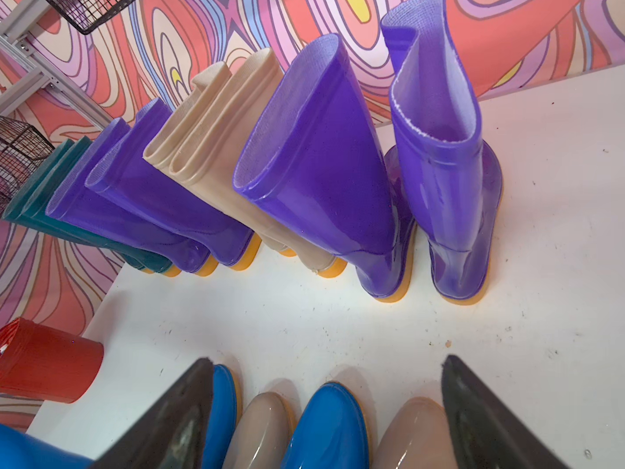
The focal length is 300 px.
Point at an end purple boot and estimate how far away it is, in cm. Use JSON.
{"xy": [450, 163], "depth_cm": 14.9}
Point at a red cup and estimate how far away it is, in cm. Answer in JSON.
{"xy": [36, 361], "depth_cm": 51.1}
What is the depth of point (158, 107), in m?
0.427
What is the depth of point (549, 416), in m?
0.268
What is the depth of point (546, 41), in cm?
45.9
